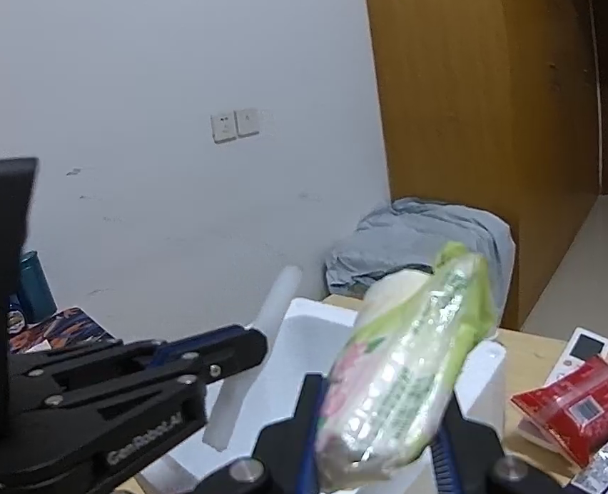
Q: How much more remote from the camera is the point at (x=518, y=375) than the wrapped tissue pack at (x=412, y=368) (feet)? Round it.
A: about 1 foot
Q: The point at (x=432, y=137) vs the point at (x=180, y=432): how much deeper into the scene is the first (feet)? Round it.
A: about 5 feet
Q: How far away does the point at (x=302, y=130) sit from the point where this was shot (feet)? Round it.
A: about 5 feet
